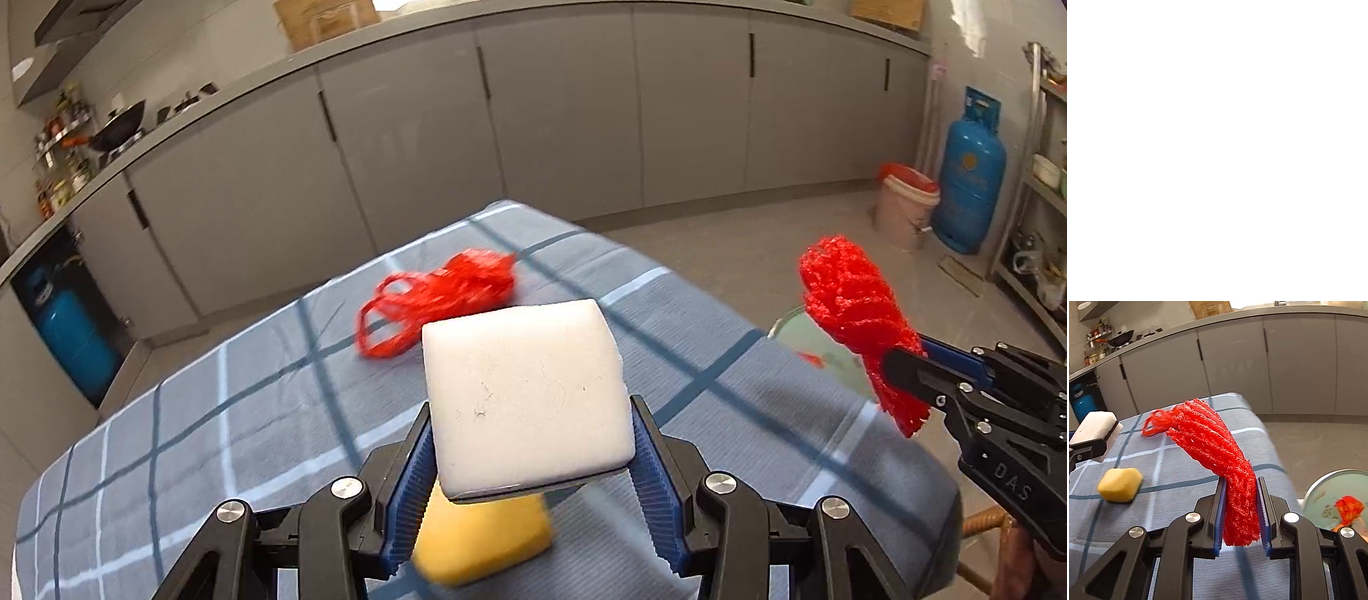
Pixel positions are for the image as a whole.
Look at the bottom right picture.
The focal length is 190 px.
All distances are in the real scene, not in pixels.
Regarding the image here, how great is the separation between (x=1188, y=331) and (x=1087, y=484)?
3.652ft

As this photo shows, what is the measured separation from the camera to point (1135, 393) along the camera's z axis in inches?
60.27

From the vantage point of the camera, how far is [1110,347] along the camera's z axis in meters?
1.860

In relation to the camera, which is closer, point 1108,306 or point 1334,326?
point 1334,326

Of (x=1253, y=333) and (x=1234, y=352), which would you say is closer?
(x=1253, y=333)

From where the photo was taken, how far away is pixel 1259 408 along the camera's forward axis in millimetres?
1218

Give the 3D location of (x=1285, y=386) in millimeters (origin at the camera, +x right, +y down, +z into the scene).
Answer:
(411, -396, 1055)

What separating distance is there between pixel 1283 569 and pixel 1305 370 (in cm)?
109.3

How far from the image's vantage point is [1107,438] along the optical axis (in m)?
0.176

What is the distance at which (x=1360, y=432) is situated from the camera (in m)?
0.940

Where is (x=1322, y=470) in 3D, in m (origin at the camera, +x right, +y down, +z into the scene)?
(0.515, 0.109, 0.823)

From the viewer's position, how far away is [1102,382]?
1590 millimetres

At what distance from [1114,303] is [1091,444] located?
2565 mm

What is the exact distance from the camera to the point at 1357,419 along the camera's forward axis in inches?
38.95

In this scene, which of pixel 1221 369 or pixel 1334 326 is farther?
pixel 1221 369

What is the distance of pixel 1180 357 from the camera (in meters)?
1.172

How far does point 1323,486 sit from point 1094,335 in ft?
8.904
